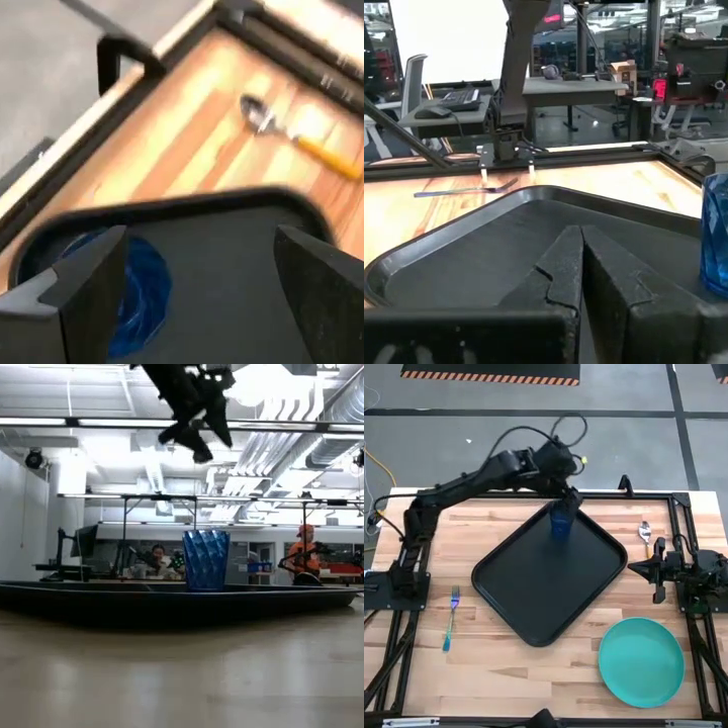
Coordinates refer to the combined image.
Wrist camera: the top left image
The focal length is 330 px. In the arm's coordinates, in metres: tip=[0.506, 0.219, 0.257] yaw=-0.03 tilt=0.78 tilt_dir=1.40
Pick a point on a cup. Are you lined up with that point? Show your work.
Cup: at (141, 296)
Where the gripper would land, going straight down: (155, 300)
Error right in the image ≈ -0.014 m
Error up in the image ≈ 0.003 m
Image right, in the arm's axes = (cos(yaw), sin(yaw)) = (cos(-0.03), sin(-0.03)) = (1.000, -0.030)
Image up, in the arm's axes = (-sin(yaw), cos(yaw)) = (0.030, 1.000)
Move = error right × image right + error up × image up = -0.014 × (1.000, -0.030) + 0.003 × (0.030, 1.000) = (-0.014, 0.003) m
Goal = tip + move = (0.506, 0.219) + (-0.014, 0.003) = (0.492, 0.222) m
Distance to move = √((-0.014)² + 0.003²) = 0.014 m
Lined up (within 0.02 m)? 0.014 < 0.02, so yes
